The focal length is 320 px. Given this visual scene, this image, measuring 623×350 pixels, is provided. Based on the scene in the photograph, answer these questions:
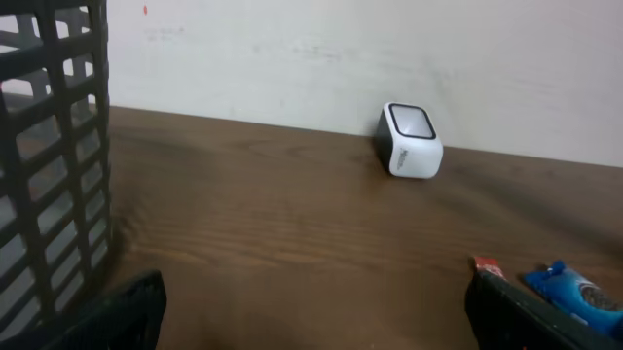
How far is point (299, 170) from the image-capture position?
1.594 ft

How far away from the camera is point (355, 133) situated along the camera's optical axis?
640mm

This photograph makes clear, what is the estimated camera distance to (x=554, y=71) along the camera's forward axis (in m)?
0.608

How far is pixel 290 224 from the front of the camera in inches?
14.95

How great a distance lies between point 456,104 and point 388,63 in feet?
0.550

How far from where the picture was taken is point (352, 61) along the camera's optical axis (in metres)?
0.566

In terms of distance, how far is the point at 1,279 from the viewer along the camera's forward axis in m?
0.144

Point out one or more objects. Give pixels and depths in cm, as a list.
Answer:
- scanner [411,139]: 50.0 cm

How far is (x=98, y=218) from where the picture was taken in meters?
0.228

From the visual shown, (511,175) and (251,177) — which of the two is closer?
(251,177)

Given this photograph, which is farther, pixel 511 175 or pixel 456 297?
pixel 511 175

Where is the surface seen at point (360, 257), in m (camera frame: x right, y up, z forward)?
(0.052, -0.091, 0.352)

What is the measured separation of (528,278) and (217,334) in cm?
34.1

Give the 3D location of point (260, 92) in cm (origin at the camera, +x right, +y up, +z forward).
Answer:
(-9.9, 15.3, 58.1)

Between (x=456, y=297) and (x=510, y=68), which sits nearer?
(x=456, y=297)

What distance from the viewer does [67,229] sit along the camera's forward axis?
0.205 metres

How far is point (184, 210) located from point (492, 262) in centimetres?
36.8

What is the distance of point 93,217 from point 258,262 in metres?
0.153
